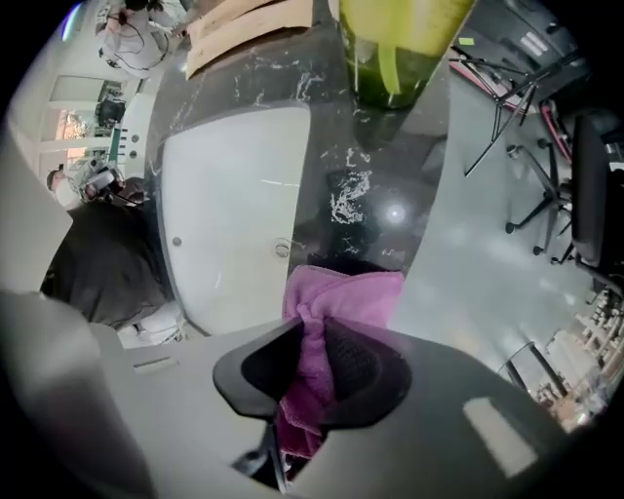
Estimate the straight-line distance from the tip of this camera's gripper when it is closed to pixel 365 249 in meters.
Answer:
0.075

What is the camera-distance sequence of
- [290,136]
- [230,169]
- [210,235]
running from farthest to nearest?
[210,235]
[230,169]
[290,136]

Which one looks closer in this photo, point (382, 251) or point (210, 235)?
point (382, 251)

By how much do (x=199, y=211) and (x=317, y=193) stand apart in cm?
17.4

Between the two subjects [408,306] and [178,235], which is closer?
[408,306]

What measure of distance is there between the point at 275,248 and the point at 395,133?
16.0cm

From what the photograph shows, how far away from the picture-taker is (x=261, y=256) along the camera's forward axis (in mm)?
170

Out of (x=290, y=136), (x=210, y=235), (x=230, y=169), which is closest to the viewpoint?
(x=290, y=136)

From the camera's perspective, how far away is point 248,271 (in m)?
0.185

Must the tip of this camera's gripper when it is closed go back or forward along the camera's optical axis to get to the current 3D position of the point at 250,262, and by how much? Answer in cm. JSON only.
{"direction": "forward", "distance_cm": 7.2}

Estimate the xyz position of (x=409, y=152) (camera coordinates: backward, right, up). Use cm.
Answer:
(-9.8, 7.9, 7.9)

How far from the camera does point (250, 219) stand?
0.158 meters

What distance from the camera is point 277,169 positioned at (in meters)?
0.131

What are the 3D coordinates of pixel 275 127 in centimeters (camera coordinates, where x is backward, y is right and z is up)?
(-11.6, -3.7, 11.5)

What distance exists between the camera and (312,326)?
0.338ft

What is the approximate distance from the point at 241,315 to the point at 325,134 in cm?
27.8

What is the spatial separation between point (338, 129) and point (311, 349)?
7.15 inches

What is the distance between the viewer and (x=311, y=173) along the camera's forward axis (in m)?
0.120

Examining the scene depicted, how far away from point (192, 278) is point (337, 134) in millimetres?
327

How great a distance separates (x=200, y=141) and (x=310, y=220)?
18.3 centimetres

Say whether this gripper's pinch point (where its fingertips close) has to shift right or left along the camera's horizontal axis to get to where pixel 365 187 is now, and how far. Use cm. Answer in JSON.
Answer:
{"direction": "right", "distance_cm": 4.8}

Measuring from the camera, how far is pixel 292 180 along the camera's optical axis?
0.132 metres

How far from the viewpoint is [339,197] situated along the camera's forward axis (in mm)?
119

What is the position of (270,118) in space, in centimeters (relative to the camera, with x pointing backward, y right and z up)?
(-11.3, -4.2, 12.5)

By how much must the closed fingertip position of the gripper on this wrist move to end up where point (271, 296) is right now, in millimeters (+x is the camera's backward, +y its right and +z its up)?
(-81, -50, -14)

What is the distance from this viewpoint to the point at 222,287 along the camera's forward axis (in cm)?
21.3

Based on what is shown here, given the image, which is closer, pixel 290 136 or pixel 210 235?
pixel 290 136
